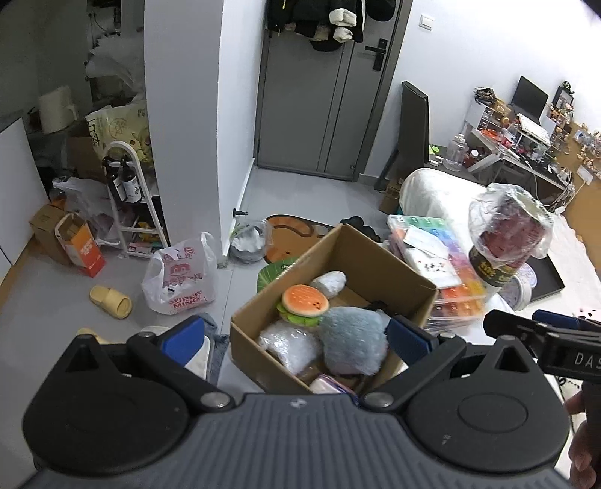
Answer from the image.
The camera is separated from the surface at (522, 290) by 70 cm.
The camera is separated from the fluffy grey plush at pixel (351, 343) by 27 cm.
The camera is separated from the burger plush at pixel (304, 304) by 30 cm.
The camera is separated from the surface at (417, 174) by 130 cm.
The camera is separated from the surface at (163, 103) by 72 cm.
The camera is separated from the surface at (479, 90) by 133 cm.
